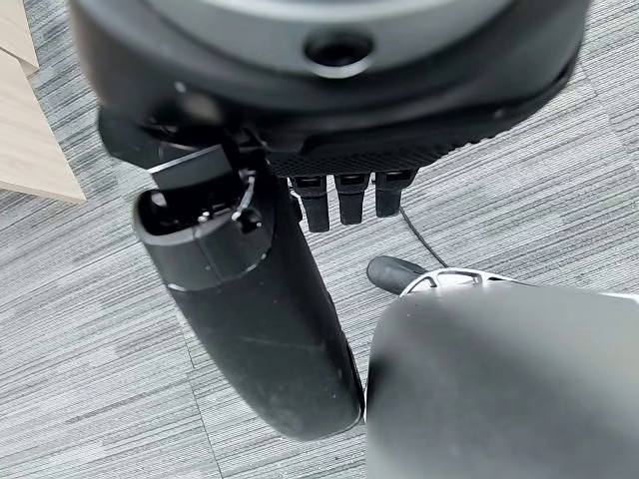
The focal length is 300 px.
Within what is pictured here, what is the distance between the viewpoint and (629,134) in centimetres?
50.2

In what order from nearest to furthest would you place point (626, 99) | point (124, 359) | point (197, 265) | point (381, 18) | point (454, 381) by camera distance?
point (381, 18)
point (197, 265)
point (454, 381)
point (626, 99)
point (124, 359)

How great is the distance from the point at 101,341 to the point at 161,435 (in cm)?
25.1

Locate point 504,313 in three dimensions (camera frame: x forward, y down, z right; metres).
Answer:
(0.105, 0.022, 0.065)

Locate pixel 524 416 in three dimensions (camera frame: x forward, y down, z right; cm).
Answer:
(6.6, 3.7, 4.5)

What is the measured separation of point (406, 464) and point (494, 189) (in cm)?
57.2

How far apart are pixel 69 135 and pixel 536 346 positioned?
96.1cm

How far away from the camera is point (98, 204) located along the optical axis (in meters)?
0.705

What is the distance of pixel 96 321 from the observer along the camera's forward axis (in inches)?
27.66

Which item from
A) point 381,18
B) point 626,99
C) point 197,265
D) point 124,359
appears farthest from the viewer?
point 124,359

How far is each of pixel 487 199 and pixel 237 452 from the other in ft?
2.295

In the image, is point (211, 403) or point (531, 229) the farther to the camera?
point (211, 403)

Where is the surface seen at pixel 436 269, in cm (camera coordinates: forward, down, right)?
(55.8, 3.8, 22.0)

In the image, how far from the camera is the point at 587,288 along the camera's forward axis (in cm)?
51.4

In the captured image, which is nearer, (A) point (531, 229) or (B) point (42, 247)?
(A) point (531, 229)

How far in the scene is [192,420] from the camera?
64.9 centimetres

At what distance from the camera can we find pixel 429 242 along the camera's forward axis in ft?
1.844

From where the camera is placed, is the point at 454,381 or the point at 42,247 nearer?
the point at 454,381

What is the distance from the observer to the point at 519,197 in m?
0.534

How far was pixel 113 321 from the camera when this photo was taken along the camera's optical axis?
0.694 m

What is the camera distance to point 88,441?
2.289ft

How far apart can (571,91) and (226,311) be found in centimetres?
70.7

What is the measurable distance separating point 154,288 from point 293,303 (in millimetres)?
704
